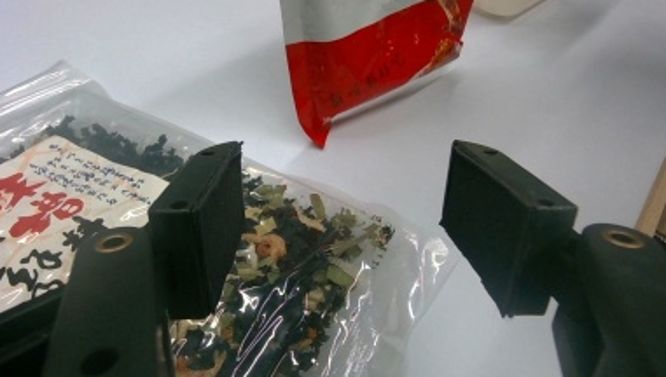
Depth-wise, pixel (483, 25) exceeds pixel (336, 206) by one hundred sixty-nine millimetres.
The distance separating pixel (567, 65) and pixel (483, 25) is roughly eighty-three millimetres.
Looking at pixel (149, 20) and pixel (161, 96), the camera sits closer to pixel (161, 96).
Pixel (25, 51) lies at roughly two hundred sixty-seven millimetres from the camera.
